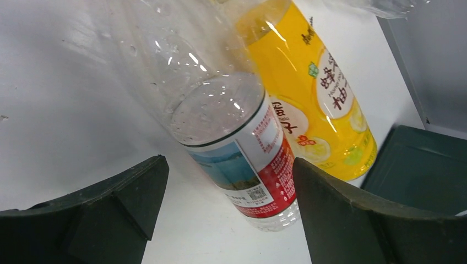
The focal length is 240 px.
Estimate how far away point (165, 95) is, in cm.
15.8
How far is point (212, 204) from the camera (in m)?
0.221
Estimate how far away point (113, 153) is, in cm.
15.1
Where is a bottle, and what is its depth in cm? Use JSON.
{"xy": [205, 97], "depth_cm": 12.5}
